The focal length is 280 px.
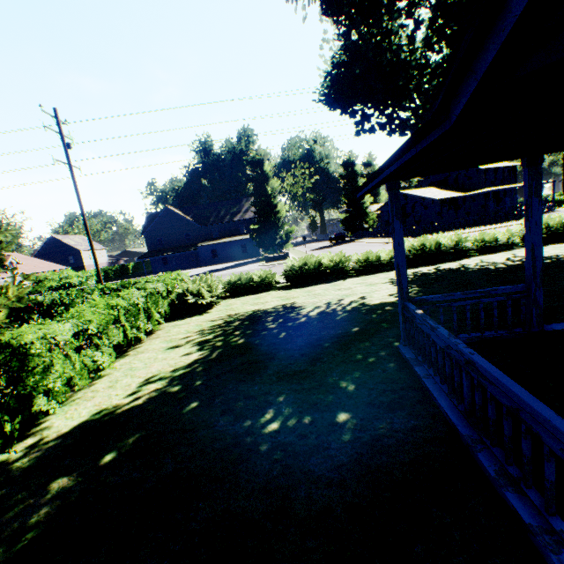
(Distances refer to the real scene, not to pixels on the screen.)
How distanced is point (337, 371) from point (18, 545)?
5.03m

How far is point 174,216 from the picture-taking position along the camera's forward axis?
166 feet

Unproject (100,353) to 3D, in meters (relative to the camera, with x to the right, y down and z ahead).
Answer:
(-4.82, 1.90, 7.47)

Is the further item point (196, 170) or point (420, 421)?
point (196, 170)

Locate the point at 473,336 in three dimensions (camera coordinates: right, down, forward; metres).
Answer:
(4.01, 1.13, 5.90)

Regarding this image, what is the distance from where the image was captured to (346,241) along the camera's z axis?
166 feet

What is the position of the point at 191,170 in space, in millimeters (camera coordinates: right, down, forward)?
(-22102, -27277, 69000)

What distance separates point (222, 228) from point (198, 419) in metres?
48.9

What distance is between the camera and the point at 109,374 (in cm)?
762

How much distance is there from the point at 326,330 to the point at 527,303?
180 inches

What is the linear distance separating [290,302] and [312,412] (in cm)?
781

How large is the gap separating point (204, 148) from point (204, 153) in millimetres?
1209

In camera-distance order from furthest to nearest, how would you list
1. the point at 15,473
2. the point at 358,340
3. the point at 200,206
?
the point at 200,206 → the point at 358,340 → the point at 15,473

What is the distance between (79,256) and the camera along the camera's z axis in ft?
213

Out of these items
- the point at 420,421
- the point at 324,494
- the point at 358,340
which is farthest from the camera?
the point at 358,340

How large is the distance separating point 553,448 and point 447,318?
19.6 feet

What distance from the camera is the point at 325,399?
195 inches

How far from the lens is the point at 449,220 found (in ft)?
138

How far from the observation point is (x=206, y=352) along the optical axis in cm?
806

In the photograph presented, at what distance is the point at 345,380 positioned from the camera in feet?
17.9

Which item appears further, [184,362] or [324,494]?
[184,362]

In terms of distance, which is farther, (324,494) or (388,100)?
(388,100)

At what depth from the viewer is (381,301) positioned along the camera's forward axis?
1025 cm
